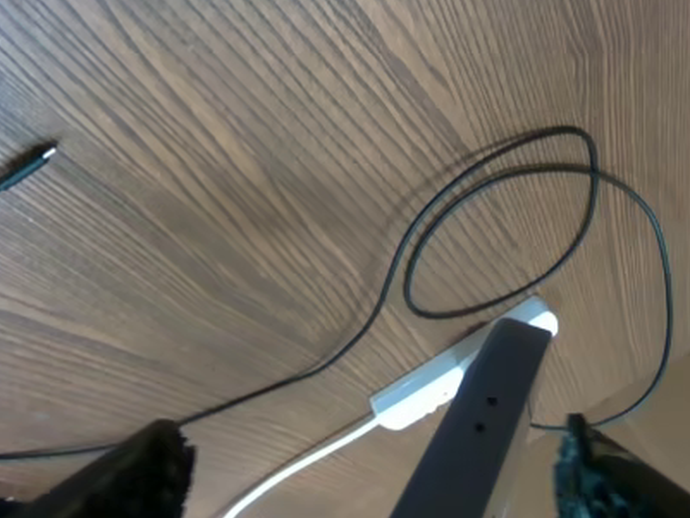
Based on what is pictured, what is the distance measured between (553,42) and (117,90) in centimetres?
25.4

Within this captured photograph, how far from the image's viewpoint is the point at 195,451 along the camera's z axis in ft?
1.79

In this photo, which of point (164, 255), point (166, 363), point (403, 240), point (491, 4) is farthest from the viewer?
point (166, 363)

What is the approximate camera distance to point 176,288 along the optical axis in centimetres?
38.7

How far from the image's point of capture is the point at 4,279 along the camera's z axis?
0.34 m

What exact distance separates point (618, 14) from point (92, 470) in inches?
15.01

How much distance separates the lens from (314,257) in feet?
1.34

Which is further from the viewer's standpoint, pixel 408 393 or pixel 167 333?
pixel 408 393

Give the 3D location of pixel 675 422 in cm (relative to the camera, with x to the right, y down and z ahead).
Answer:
(48.9, 24.2, 79.4)

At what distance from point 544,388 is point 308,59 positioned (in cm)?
58.7

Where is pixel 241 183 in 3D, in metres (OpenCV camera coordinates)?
(-0.062, -0.046, 0.342)

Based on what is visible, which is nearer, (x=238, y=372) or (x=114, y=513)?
(x=114, y=513)

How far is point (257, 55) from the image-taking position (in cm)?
28.9

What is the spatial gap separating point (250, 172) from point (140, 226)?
73 millimetres

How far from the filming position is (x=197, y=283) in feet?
1.28

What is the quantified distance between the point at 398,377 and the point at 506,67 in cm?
34.0

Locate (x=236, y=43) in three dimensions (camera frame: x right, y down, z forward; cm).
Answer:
(-5.4, -10.7, 28.1)

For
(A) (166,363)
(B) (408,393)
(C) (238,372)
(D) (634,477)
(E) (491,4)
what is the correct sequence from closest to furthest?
(D) (634,477)
(E) (491,4)
(A) (166,363)
(C) (238,372)
(B) (408,393)

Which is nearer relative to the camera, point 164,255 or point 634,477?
point 634,477

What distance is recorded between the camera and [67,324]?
0.38 m

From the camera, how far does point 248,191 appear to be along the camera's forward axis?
34.8 centimetres

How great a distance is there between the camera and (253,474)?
62.2 cm

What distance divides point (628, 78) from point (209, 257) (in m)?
0.32
